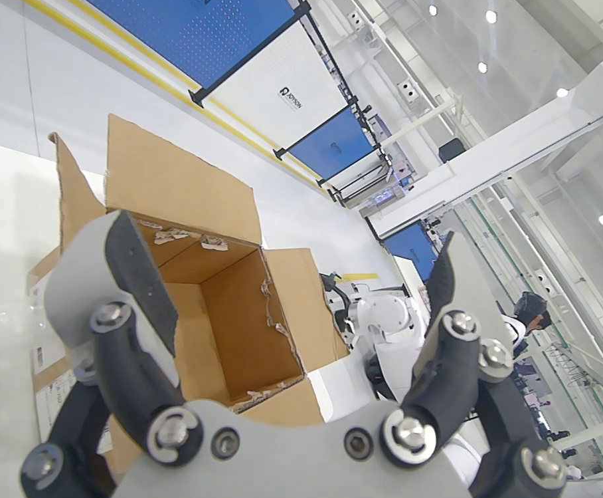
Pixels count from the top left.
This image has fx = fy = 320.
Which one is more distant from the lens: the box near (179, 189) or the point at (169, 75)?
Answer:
The point at (169, 75).
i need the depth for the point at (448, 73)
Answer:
6.34 meters.
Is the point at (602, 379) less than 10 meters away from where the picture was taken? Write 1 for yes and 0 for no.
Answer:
1
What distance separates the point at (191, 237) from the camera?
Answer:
0.45 meters.
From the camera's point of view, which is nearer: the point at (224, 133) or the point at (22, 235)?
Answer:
The point at (22, 235).
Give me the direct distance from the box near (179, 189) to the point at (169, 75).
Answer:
2.45 meters.
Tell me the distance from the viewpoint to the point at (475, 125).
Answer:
6.20 meters.
